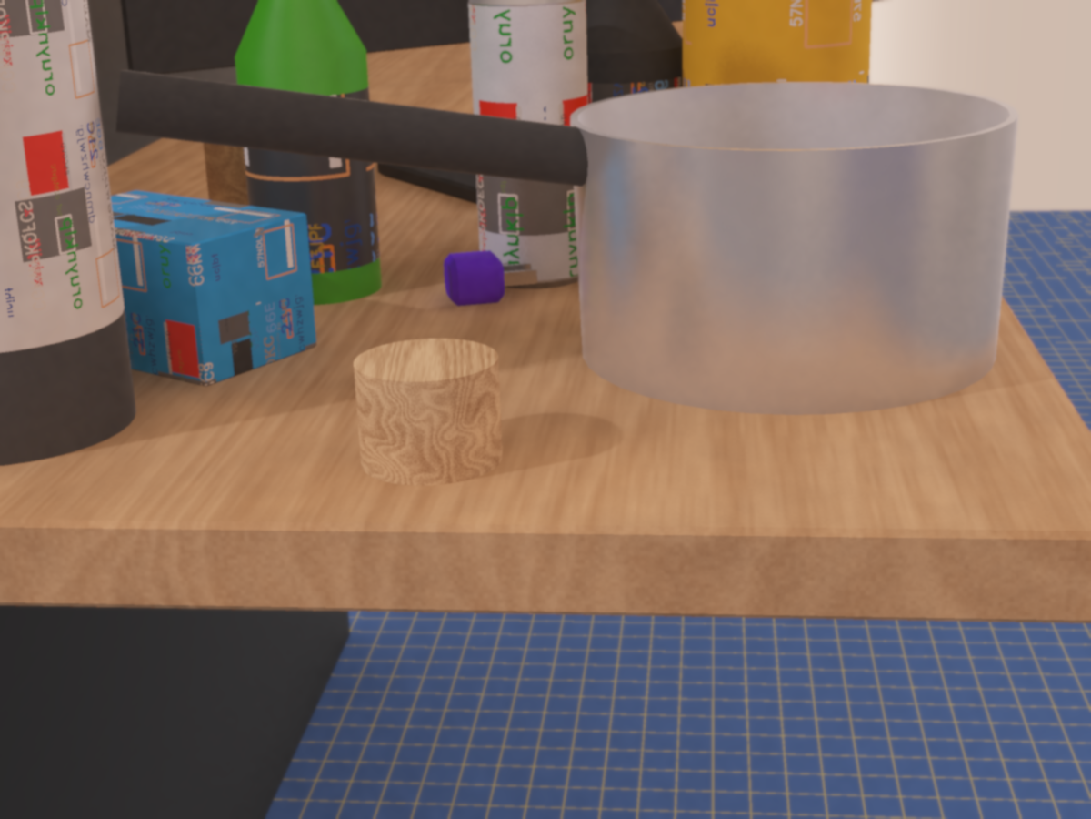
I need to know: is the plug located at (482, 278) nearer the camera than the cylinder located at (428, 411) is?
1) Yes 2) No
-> 2
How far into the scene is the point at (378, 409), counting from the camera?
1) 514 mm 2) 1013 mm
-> 1
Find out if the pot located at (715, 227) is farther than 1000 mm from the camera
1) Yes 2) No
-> 2
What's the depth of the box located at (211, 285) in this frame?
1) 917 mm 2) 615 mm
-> 2
